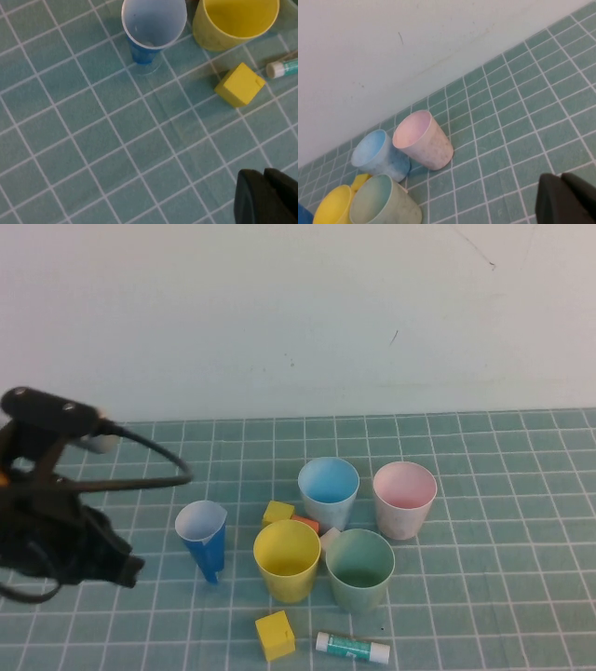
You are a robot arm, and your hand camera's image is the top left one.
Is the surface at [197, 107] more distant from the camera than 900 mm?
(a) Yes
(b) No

b

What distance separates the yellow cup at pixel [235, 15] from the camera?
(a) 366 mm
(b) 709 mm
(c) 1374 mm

a

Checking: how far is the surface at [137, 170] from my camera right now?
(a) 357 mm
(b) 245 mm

a

